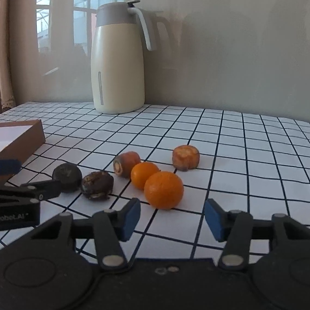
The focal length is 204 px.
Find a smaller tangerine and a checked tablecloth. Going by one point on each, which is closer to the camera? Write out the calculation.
Smaller tangerine: pixel (143, 174), depth ≈ 21.8 cm
Checked tablecloth: pixel (273, 160), depth ≈ 28.5 cm
Compare the depths: 21.8 < 28.5
Answer: smaller tangerine
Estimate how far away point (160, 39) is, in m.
0.458
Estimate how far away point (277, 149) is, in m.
0.315
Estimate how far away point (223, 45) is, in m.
0.427
